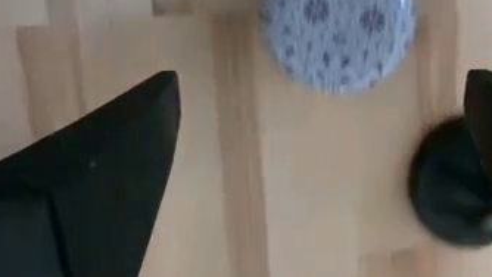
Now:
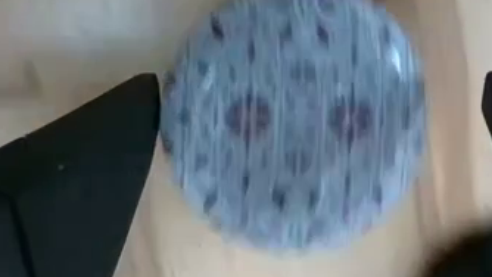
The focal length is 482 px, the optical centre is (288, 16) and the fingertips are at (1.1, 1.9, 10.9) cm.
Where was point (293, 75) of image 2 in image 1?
out of view
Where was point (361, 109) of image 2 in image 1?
[379, 16]
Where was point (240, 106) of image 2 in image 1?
[313, 3]
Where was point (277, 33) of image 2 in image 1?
out of view
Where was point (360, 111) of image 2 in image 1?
[378, 16]
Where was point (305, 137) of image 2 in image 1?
[346, 26]
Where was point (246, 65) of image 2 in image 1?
out of view
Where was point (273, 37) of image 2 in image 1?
out of view
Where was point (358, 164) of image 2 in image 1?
[373, 46]
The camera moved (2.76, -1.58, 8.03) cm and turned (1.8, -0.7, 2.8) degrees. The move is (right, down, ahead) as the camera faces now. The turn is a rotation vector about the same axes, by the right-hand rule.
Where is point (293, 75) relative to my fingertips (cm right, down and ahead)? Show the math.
Same point in image 1: out of view, so can't triangulate
Depth ≈ 9.9 cm
Right of the camera = (x - centre x) * depth / focal length = (293 - 288) * 9.9 / 482 = 0.1 cm
Down from the camera = (y - centre y) * depth / focal length = (75 - 16) * 9.9 / 482 = 1.2 cm
From the fingertips = (right, down, depth) - fingertips = (0.1, 1.2, 9.9) - (1.1, 1.9, 10.9) = (-1.0, -0.7, -1.0) cm
Would closing now pinch that exact spot? yes
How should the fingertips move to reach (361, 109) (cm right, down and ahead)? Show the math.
Same point in image 1: (379, 16)
Lens distortion: small
With the camera's turn undone = (379, 16) rotated by (-1.8, 0.7, -2.8) degrees = (385, 27)
Parallax in y = 27 - 109 = -82 px
Pixels from centre = 27 - 16 = 11 px
Depth = (focal length * move down - pixels from centre * move ahead) / parallax = (482 * (-1.58) - 11 * 8.03) / (-82) = (-761.56 - 88.33) / (-82) = -849.89 / (-82) = 10.4 cm
Right of the camera = (x - centre x) * depth / focal length = (361 - 288) * 10.4 / 482 = 1.6 cm
Down from the camera = (y - centre y) * depth / focal length = (109 - 16) * 10.4 / 482 = 2.0 cm
From the fingertips = (right, down, depth) - fingertips = (1.6, 2.0, 10.4) - (1.1, 1.9, 10.9) = (0.5, 0.1, -0.5) cm
Would closing now pinch that exact spot? yes
